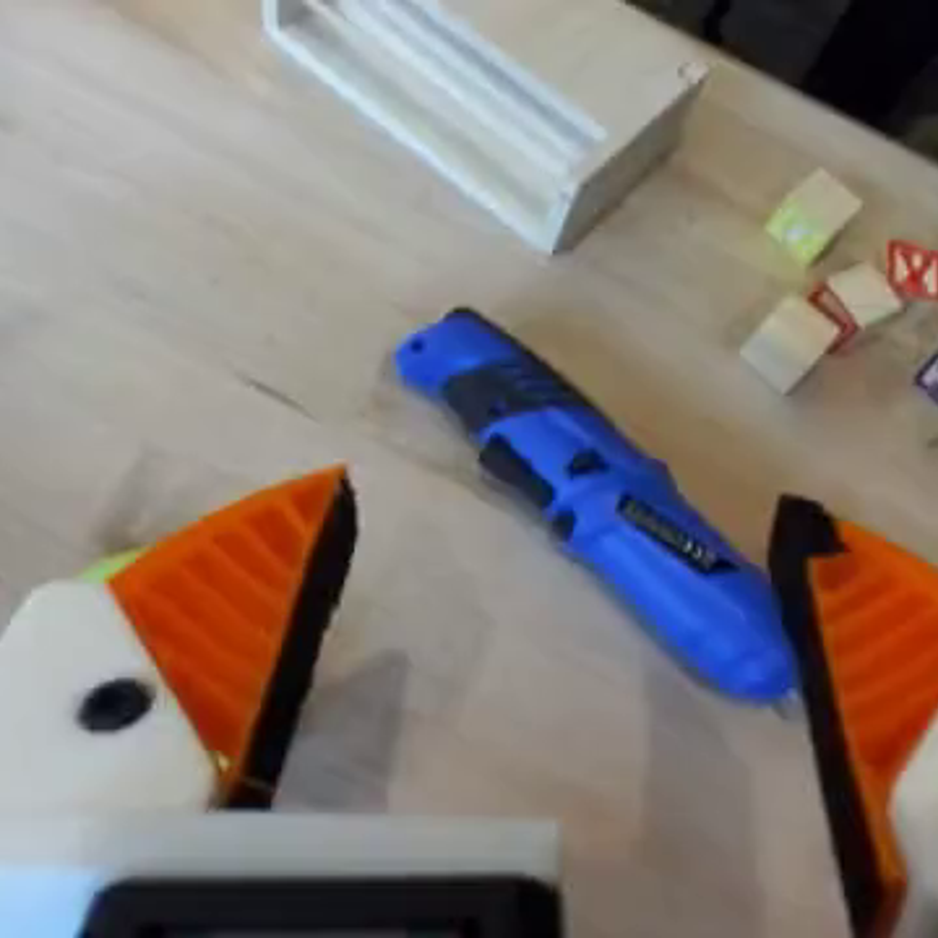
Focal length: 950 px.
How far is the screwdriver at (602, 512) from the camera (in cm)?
37.2
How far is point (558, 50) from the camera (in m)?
0.437
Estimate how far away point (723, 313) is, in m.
0.462
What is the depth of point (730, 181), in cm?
49.9
